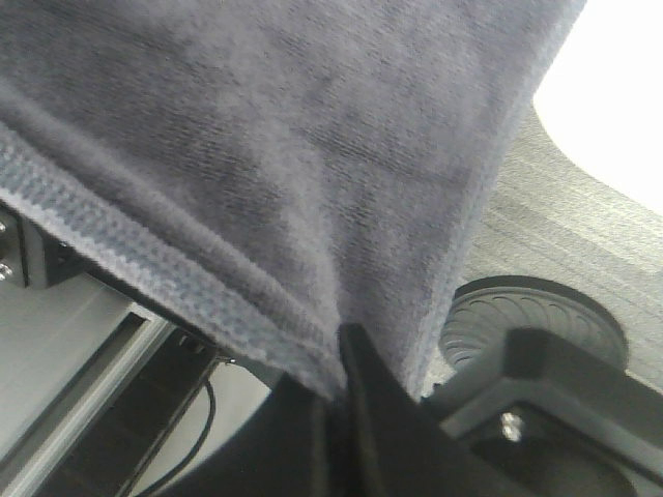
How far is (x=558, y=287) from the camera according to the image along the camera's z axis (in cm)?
103.8

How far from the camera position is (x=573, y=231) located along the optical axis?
0.964 m

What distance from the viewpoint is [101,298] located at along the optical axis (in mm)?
360

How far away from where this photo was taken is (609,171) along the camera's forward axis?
181mm

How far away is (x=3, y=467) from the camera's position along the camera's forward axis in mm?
296

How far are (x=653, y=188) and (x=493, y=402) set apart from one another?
0.104 meters

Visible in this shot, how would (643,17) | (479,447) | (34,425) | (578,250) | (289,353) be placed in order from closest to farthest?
(289,353), (643,17), (479,447), (34,425), (578,250)

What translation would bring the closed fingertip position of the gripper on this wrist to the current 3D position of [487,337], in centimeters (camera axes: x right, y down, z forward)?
(33.9, 20.0, 101.3)

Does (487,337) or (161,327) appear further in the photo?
(487,337)

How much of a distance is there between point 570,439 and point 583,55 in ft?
0.479

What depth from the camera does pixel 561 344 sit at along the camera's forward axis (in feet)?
0.715

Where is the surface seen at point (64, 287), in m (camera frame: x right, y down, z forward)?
(-0.179, 0.038, 0.350)

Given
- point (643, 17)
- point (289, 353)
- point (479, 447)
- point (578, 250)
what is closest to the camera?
point (289, 353)

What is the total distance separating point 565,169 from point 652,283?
0.955 feet

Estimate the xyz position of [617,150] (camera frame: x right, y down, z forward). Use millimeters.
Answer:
(96, -27, 176)

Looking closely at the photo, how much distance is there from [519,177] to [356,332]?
0.908 metres

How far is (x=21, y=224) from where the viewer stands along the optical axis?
254mm

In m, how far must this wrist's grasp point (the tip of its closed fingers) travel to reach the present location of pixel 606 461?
0.157

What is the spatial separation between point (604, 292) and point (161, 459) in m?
0.942

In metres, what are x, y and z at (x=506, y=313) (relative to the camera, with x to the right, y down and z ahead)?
(0.362, 0.171, 1.081)

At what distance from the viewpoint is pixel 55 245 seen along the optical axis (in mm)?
273

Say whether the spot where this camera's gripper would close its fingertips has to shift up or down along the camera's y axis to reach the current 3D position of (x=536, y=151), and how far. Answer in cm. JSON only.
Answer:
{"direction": "up", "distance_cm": 16.9}

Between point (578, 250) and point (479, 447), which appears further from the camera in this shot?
point (578, 250)

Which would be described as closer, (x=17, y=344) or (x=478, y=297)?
(x=17, y=344)

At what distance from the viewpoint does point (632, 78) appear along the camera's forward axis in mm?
161

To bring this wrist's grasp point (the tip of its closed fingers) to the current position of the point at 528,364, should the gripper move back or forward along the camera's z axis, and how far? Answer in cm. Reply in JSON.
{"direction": "forward", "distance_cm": 9.0}

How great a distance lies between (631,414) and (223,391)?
278 mm
